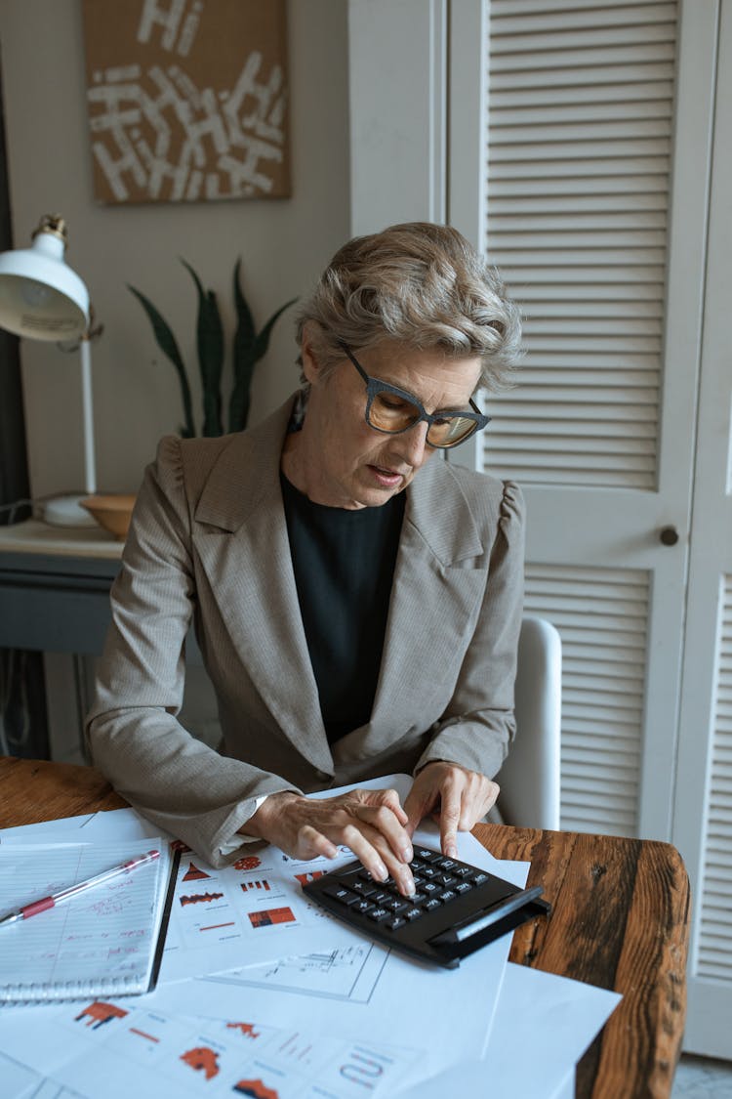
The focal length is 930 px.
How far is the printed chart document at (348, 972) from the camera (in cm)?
75.9
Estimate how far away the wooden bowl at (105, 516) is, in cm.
227.7
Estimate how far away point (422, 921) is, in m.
0.873
